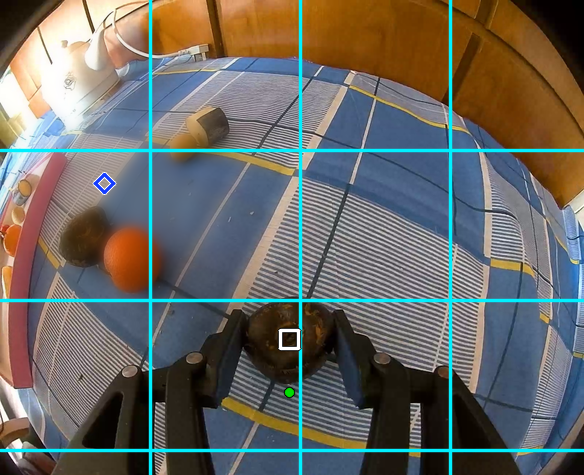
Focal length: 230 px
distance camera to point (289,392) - 10.6 cm
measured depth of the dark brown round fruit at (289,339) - 9.8 cm
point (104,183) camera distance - 15.9 cm
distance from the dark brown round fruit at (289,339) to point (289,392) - 3.8 cm
